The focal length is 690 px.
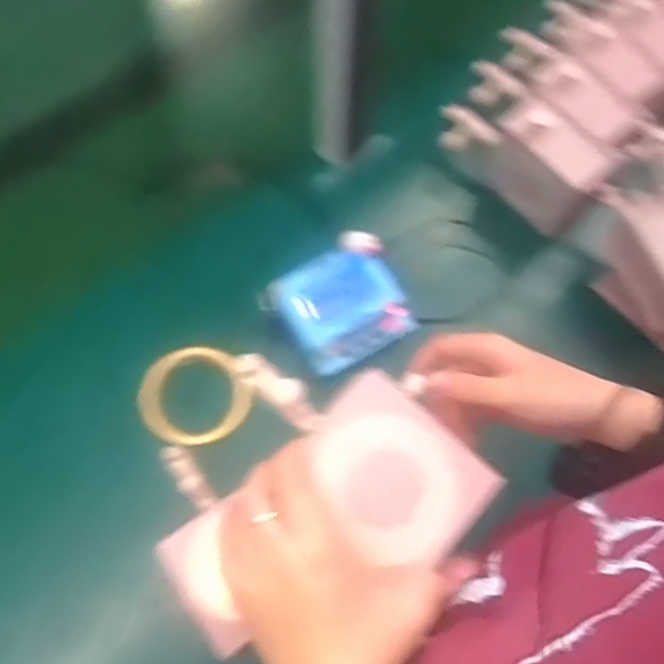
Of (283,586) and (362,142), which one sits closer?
(283,586)

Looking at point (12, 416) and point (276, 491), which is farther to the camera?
point (12, 416)

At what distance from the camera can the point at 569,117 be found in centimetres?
65.6

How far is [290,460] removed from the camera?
1.316ft

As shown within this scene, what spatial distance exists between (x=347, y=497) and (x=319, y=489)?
0.017 meters

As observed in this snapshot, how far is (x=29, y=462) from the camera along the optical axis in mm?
883

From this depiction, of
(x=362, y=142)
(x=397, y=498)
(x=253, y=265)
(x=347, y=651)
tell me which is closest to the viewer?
(x=347, y=651)

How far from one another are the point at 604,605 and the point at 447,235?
1.630ft

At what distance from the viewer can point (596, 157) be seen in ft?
2.120

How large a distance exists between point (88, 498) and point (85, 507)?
12 mm

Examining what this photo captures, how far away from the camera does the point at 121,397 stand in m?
0.918

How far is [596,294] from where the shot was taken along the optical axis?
704mm

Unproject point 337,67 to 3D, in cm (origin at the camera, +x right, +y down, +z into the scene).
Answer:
(0.5, -26.0, 68.3)

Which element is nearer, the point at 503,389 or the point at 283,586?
the point at 283,586

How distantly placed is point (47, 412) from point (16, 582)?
207 mm

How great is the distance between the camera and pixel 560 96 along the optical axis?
658 millimetres

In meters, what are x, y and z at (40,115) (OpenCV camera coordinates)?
(-0.339, -0.252, 0.806)

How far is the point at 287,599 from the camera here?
36.7 centimetres

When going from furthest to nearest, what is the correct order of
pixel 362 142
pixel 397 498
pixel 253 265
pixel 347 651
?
pixel 253 265
pixel 362 142
pixel 397 498
pixel 347 651

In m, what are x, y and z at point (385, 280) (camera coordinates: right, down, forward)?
(0.052, -0.049, 0.664)

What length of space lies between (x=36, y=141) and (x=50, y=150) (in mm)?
18

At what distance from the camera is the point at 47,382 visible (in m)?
0.896

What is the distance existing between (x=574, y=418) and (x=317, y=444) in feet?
0.525
